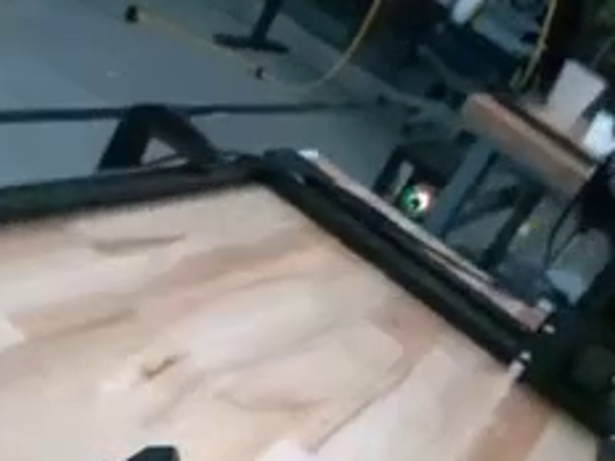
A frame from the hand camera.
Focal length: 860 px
line length the spot at column 473, row 433 to the spot at column 489, row 46 (meters): 3.68
the spot at column 86, row 6 z-depth (meters): 4.19
straight-line distance the spot at column 194, row 327 to the spot at column 120, row 311 (meters): 0.05
the spot at column 258, row 94 depth from viewpoint (meters): 4.41
